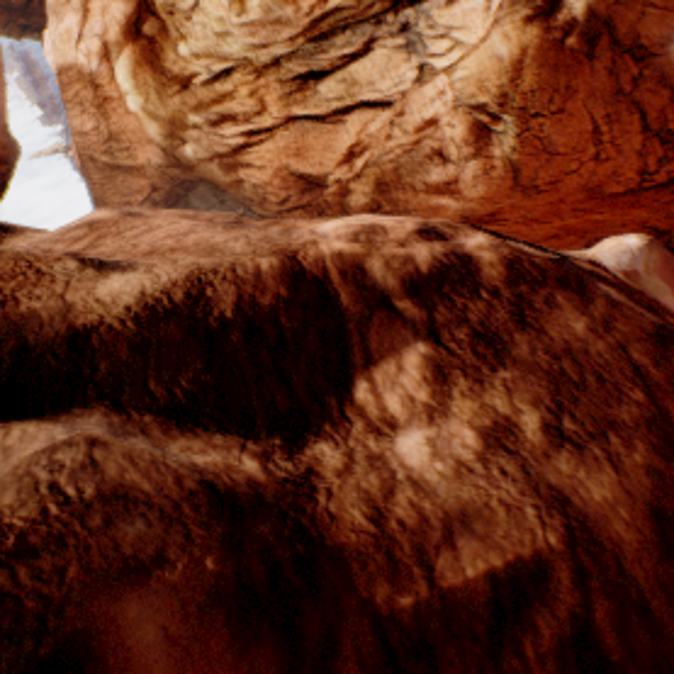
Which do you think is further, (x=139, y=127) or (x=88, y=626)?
(x=139, y=127)

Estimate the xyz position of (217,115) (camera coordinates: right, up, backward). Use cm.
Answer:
(-396, 730, -2478)

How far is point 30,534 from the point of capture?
3567 mm

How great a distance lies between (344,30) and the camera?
78.3 ft

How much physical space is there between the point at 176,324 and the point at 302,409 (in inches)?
42.1

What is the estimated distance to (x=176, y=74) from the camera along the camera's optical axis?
81.4 ft

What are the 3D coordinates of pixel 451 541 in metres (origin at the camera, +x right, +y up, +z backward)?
(0.61, -1.17, -4.92)

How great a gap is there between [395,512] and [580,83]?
67.9 ft

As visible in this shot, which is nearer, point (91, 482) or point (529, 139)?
point (91, 482)

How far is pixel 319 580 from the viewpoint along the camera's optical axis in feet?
14.3

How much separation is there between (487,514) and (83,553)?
2.57 meters

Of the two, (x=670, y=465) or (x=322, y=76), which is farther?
(x=322, y=76)

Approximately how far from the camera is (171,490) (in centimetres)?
424

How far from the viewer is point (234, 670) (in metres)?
3.78

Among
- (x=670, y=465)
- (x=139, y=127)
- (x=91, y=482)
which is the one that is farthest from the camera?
(x=139, y=127)

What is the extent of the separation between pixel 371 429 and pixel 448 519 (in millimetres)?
841

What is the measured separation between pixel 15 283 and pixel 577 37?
69.2 feet

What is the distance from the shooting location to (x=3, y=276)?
17.6 ft

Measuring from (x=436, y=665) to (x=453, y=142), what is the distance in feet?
67.2

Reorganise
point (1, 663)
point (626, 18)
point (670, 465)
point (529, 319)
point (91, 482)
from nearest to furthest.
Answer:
point (1, 663)
point (91, 482)
point (670, 465)
point (529, 319)
point (626, 18)

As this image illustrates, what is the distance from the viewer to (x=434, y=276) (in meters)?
6.72

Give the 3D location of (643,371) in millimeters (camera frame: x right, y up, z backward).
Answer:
(2263, -221, -6693)

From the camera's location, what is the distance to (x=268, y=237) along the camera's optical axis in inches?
267
